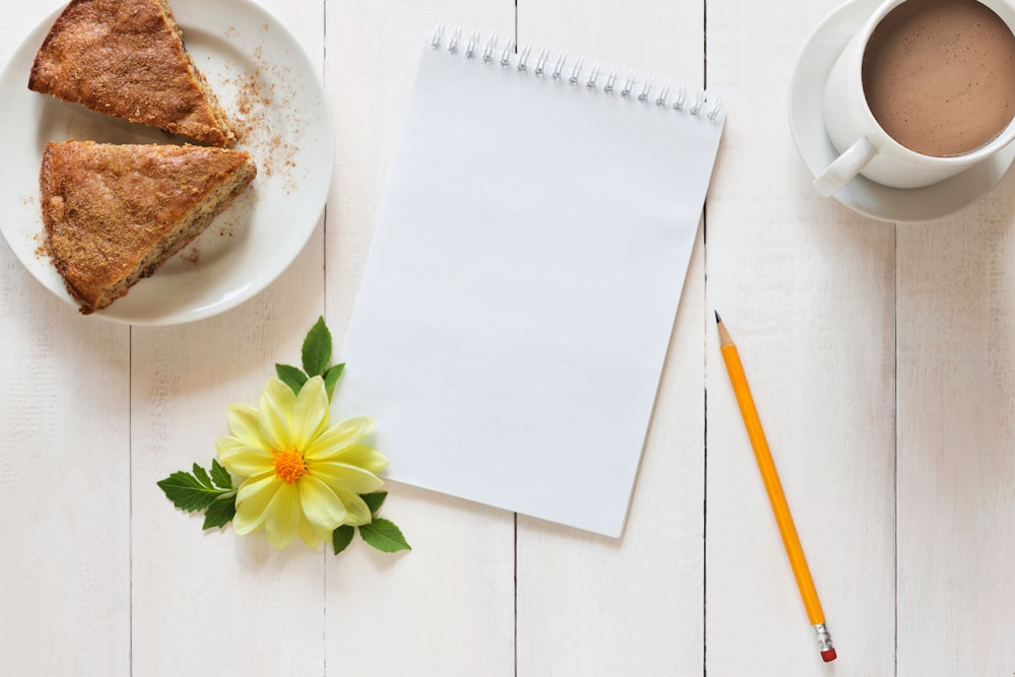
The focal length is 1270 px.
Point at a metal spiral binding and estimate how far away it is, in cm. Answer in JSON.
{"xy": [582, 75], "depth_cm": 61.3}
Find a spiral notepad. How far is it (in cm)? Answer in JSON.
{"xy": [526, 278], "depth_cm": 61.8}
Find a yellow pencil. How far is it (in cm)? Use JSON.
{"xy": [773, 492], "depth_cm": 61.5}
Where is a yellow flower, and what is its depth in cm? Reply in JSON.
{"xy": [298, 466], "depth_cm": 59.3}
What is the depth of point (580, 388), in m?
0.619
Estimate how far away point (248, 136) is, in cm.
60.5
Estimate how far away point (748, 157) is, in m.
0.616
